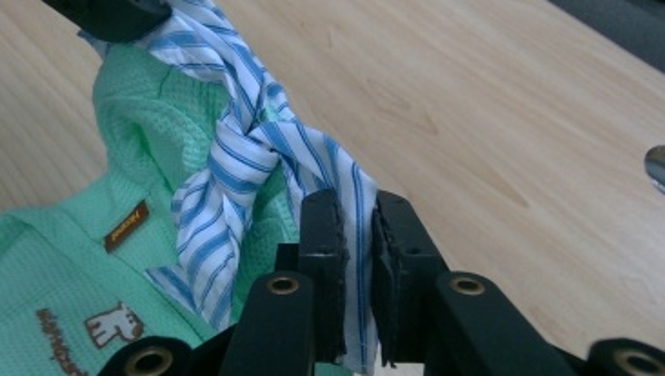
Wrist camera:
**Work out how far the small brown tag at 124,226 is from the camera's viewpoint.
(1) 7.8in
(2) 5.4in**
(1) 7.8in

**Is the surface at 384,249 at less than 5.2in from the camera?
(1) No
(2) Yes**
(2) Yes

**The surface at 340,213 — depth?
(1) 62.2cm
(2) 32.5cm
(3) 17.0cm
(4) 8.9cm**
(4) 8.9cm

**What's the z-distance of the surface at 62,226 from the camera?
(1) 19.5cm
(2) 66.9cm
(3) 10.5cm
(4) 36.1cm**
(1) 19.5cm

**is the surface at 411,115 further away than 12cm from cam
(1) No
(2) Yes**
(2) Yes

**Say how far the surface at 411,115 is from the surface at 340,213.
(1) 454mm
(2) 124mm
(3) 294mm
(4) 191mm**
(4) 191mm

